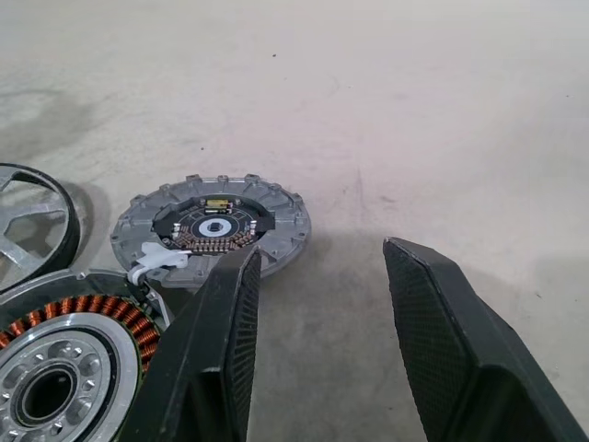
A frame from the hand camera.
**Question:** Please tell me the depth of the spot at pixel (332, 140) as seen from the camera.
A. 38.3 centimetres B. 23.9 centimetres
**Answer:** B

**Question:** I'd like the distance from the camera to the spot at pixel (347, 312).
A. 15.9 centimetres B. 25.5 centimetres
**Answer:** A

**Question:** How much farther away does the spot at pixel (403, 336) sit than the spot at pixel (238, 423)?
A. 2.2 centimetres B. 3.2 centimetres
**Answer:** A

**Question:** Is the camera more than 45 centimetres away from the spot at pixel (72, 180)?
A. No B. Yes
**Answer:** A

**Question:** I need to know: is the spot at pixel (468, 318) nearer the camera than the spot at pixel (317, 375) is?
A. Yes B. No
**Answer:** A

